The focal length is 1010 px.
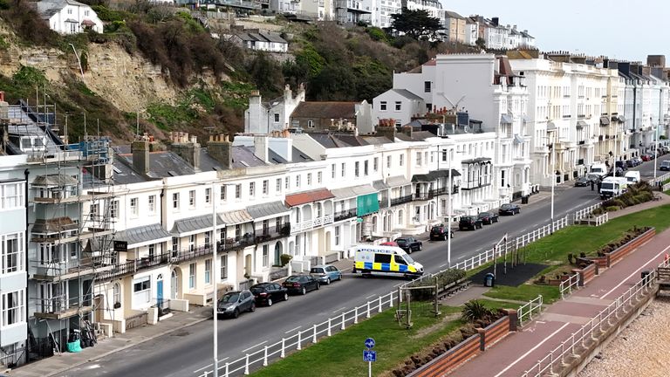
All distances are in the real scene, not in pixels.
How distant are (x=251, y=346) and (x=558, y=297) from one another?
53.8 feet

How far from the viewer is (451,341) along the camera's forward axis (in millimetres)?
37906

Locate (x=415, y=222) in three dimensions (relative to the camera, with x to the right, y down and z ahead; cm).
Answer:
(598, 255, 7462)

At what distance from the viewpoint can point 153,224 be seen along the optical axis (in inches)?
1858

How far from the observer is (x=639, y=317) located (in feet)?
161

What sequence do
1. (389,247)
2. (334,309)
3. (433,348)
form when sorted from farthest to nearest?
(389,247), (334,309), (433,348)

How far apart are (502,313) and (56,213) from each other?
18.8 meters

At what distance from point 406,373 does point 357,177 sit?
34138 millimetres

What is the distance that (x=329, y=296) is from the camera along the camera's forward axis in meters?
50.8

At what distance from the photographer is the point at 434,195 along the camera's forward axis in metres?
76.6

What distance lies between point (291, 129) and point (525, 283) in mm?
27240

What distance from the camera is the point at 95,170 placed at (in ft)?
144

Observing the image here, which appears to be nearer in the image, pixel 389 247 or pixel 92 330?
pixel 92 330

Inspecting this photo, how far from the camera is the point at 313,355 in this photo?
122 ft

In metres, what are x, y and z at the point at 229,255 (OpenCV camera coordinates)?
(-5.48, 3.45, 52.09)

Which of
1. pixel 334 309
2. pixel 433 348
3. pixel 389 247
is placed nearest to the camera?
pixel 433 348

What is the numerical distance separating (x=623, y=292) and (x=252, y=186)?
20.3 metres

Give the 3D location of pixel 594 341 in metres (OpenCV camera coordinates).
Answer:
(10.45, 6.16, 40.56)

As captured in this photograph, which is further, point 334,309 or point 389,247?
point 389,247

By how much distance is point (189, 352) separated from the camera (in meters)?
39.7

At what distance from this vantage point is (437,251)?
64.6m

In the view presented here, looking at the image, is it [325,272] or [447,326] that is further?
[325,272]

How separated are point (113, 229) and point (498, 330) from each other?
16818 mm
